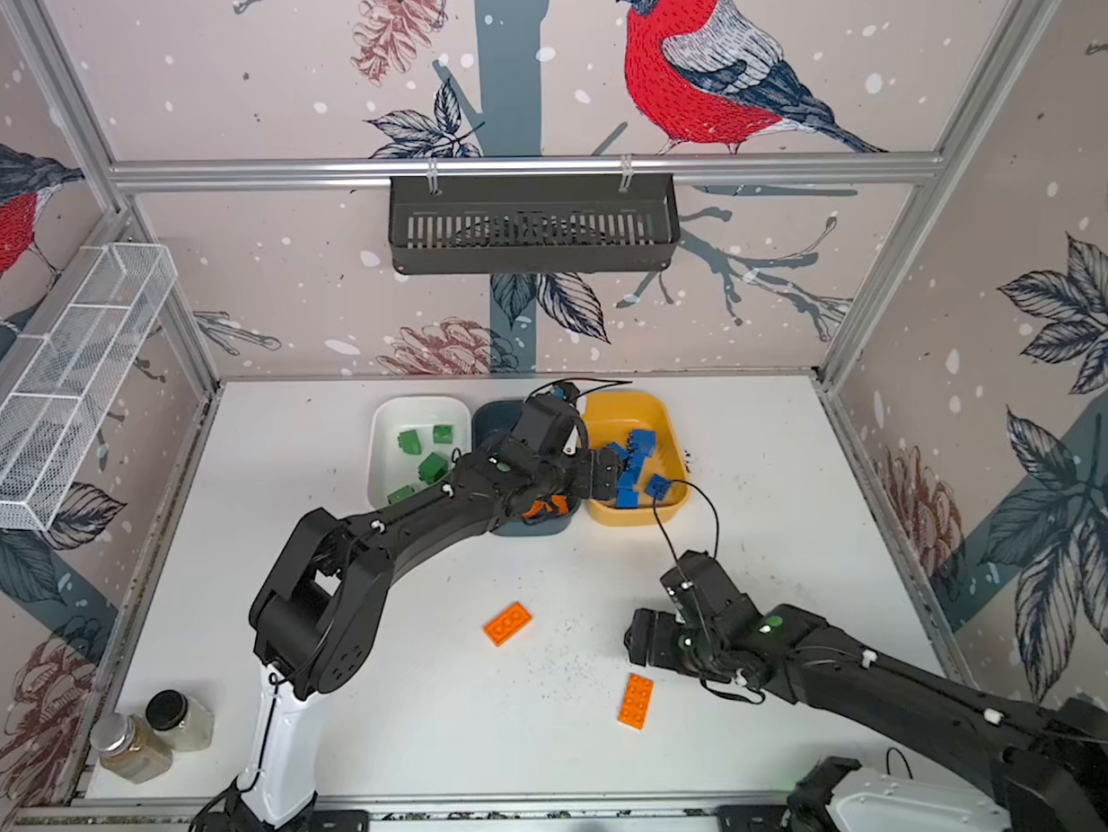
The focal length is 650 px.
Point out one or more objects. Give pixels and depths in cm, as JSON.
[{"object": "orange lego brick lone", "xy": [638, 692], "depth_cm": 85.6}, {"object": "orange lego brick tilted", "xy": [514, 619], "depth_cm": 92.0}]
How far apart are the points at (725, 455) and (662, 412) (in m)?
0.134
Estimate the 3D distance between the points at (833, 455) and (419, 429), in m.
0.712
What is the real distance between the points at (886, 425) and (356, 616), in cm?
100.1
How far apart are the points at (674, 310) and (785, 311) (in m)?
0.197
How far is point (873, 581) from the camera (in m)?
0.968
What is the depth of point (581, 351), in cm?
124.2
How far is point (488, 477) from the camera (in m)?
0.686
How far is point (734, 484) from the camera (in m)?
1.075
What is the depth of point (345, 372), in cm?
127.1
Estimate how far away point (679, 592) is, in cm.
69.7
